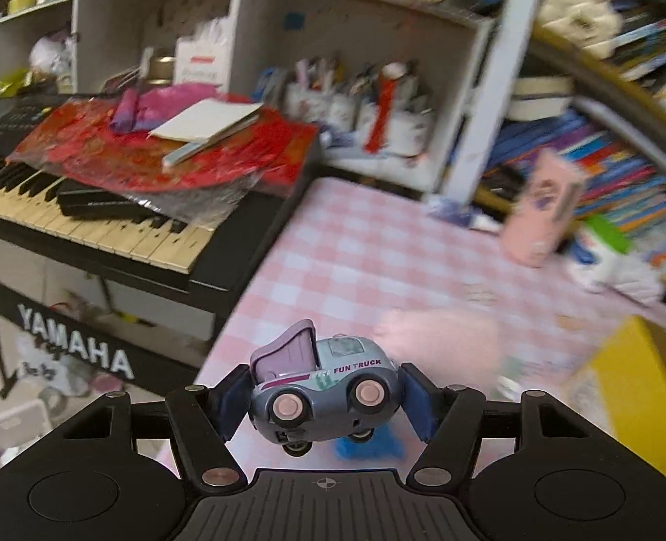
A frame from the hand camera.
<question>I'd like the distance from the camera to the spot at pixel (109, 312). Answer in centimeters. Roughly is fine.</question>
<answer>103 cm</answer>
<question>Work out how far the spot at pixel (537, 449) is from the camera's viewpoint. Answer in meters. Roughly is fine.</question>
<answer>0.06 m</answer>
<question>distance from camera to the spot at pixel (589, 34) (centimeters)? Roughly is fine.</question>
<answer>34 cm</answer>
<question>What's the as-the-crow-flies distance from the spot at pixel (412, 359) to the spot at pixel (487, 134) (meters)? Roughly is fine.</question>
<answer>0.38 m</answer>
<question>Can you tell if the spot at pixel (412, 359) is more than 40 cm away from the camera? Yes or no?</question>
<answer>no</answer>
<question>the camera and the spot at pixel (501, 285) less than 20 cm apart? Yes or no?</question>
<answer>no</answer>
